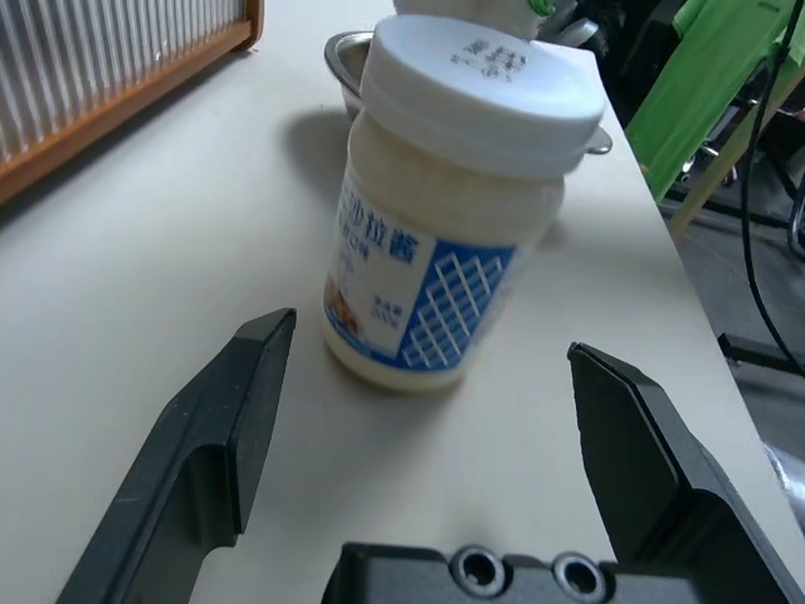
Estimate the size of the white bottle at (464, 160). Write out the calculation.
Physical size ≈ 10.6 cm
Endpoints: (402, 389), (499, 33)
Apparent size = sqrt((499 - 402)^2 + (389 - 33)^2) = 369 px
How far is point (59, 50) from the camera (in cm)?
19.3
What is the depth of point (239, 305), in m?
0.18
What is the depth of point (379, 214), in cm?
12.3
